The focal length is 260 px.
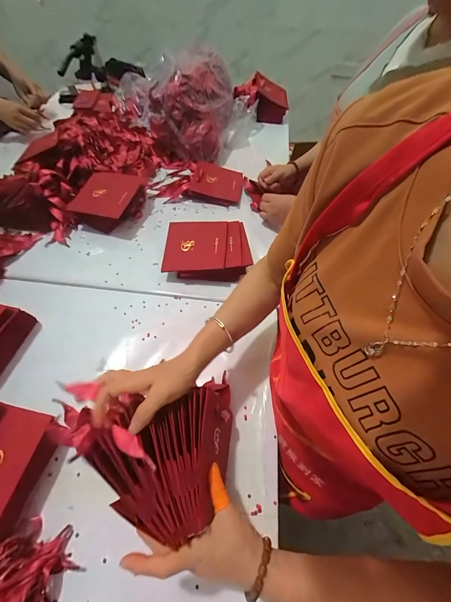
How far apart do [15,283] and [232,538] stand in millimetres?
639

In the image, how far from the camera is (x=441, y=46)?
1.392 ft

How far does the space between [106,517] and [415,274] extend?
1.614 feet

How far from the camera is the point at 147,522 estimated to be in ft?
0.837

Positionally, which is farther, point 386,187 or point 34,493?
point 34,493

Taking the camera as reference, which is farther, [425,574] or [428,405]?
[425,574]

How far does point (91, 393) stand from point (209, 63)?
36.64 inches

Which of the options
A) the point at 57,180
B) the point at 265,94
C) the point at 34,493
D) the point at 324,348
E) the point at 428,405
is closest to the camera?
the point at 428,405

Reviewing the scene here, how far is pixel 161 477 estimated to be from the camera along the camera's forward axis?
269mm

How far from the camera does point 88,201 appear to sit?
0.608 meters

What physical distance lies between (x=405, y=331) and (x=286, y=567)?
26.5 cm

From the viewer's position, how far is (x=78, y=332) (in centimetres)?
55.4

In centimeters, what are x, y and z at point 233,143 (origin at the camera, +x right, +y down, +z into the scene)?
(3.0, -56.3, 91.6)

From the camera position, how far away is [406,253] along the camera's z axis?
15.9 cm

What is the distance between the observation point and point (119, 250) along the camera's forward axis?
627 millimetres

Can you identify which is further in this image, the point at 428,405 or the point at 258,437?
the point at 258,437

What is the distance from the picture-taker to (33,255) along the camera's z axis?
0.613 m

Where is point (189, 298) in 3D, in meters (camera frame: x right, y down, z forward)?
(-0.079, -0.004, 0.561)

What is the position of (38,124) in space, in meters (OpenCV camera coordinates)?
(-0.643, -0.605, 0.879)

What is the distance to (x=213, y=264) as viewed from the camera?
1.804ft

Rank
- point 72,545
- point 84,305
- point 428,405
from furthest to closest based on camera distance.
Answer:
point 84,305
point 72,545
point 428,405

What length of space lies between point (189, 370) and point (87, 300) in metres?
0.367

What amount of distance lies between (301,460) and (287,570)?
0.157 metres
